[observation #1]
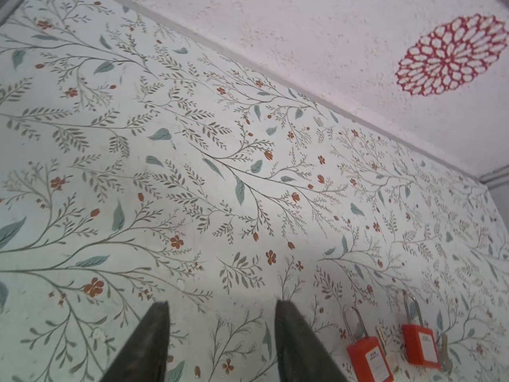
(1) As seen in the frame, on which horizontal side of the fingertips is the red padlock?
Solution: right
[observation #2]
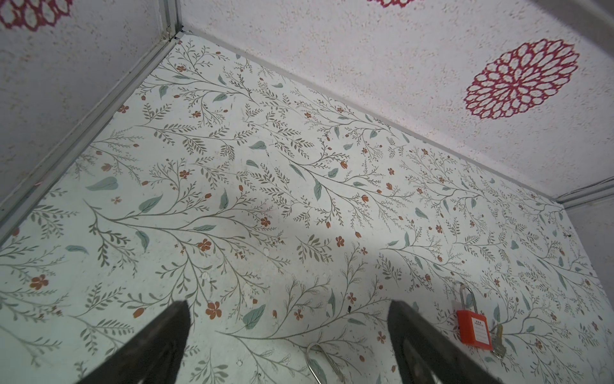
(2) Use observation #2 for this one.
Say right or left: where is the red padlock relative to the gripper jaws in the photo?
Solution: right
